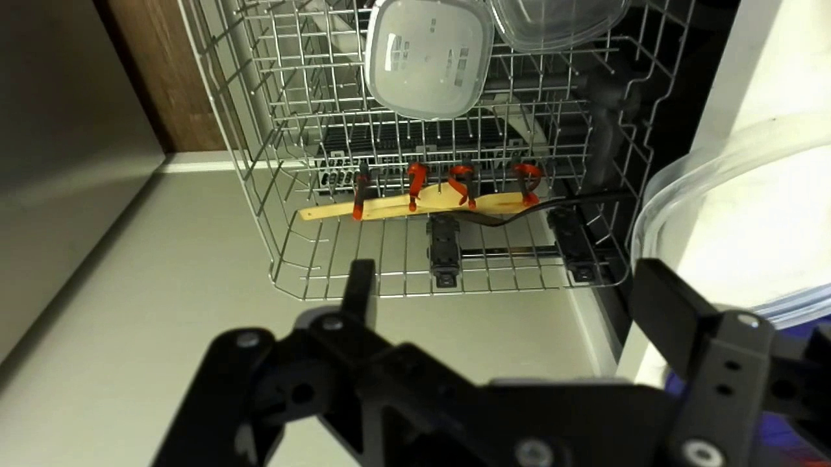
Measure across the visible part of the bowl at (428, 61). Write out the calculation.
True span ≈ 15.1 cm
Edge pixels: (365, 59), (489, 59)
Apparent span = 489 − 365 = 124 px
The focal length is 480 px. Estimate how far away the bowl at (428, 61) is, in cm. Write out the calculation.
Depth = focal length × true span ÷ apparent span = 480 × 15.1 ÷ 124 = 58.5 cm
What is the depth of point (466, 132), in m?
0.789
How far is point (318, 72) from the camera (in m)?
0.736
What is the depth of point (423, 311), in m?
0.911
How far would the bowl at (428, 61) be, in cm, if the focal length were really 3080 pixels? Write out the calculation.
Depth = focal length × true span ÷ apparent span = 3080 × 15.1 ÷ 124 = 375.1 cm
